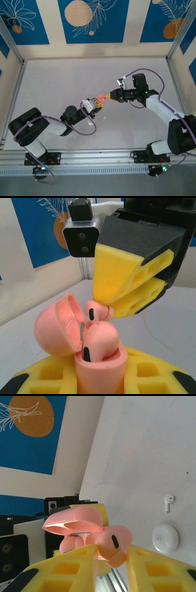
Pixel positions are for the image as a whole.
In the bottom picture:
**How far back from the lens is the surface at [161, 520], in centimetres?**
28.9 centimetres

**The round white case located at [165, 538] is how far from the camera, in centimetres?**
25.4 centimetres

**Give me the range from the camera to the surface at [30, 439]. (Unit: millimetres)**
657 millimetres

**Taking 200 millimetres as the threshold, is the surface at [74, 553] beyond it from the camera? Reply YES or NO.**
NO

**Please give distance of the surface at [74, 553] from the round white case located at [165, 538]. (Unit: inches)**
8.6 inches

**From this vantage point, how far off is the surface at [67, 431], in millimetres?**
689 millimetres

